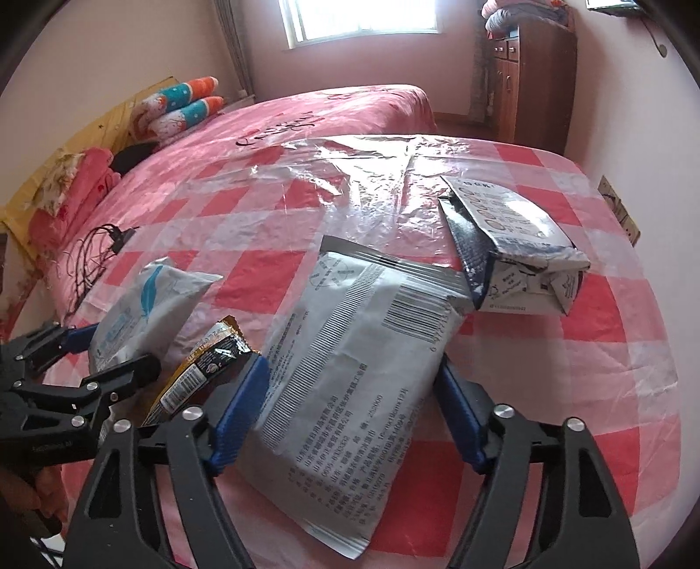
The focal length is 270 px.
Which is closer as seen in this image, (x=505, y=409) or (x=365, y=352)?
(x=505, y=409)

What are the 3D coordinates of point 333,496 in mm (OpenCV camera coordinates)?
(-7, 79, 80)

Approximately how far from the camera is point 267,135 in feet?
2.377

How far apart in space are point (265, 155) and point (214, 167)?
10.6 centimetres

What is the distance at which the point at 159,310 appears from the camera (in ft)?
0.438

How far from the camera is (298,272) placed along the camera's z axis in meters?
0.180

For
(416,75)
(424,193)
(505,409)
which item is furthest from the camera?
(416,75)

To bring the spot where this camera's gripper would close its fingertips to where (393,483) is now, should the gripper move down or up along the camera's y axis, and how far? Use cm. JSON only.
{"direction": "down", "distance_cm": 4.5}

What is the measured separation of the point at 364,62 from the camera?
1773 millimetres

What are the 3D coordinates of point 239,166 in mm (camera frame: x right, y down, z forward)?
(-165, -180, 342)

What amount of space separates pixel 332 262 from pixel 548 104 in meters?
1.471

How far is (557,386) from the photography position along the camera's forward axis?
10.0 centimetres

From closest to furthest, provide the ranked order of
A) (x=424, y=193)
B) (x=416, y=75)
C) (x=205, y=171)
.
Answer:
(x=424, y=193)
(x=205, y=171)
(x=416, y=75)

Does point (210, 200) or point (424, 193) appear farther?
point (210, 200)

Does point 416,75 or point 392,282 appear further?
point 416,75

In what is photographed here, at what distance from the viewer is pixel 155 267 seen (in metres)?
0.155

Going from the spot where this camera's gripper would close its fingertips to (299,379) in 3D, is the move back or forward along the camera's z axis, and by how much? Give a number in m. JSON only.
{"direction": "back", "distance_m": 0.022}

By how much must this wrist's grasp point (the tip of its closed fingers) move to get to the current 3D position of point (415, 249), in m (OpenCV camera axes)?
(0.041, -0.063, 0.046)

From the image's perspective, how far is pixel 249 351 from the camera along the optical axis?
0.136 m

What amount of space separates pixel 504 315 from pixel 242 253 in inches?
7.59

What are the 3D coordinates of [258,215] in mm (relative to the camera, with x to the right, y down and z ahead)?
(-89, -70, 238)

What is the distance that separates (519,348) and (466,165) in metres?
0.204

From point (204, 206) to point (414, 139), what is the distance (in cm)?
27.6

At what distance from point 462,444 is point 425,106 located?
155.0 centimetres

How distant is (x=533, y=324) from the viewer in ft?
0.410

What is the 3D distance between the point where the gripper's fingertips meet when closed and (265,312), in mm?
68

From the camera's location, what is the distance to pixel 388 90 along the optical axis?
1.017 metres
